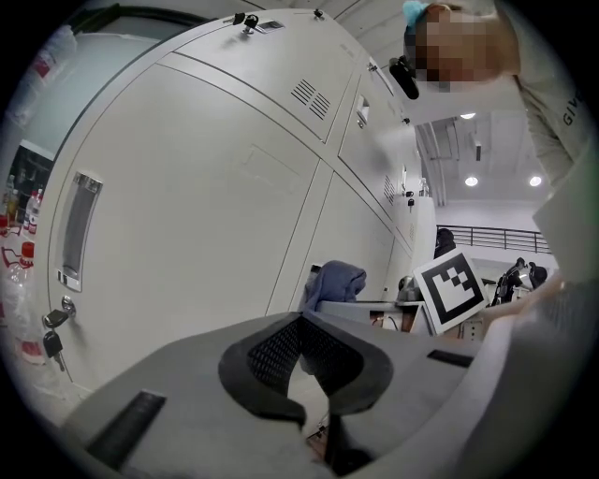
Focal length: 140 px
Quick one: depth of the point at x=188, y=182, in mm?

102 millimetres

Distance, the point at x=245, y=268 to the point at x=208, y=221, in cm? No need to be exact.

6 centimetres

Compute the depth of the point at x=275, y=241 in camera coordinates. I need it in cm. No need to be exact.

16 centimetres

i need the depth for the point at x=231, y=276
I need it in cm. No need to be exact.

13 centimetres

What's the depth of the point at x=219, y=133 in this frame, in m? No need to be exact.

0.11 metres

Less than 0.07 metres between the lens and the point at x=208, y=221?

no

